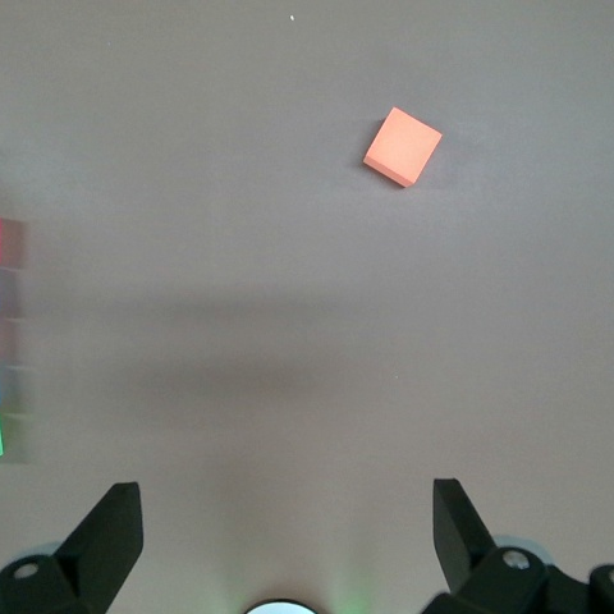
<question>Guess how far the orange cube is from the lens.
A: 10 inches B: 14 inches C: 21 inches</question>
<answer>C</answer>
<question>Compared to 4 inches, is the orange cube wider?
A: Yes B: No</question>
<answer>B</answer>
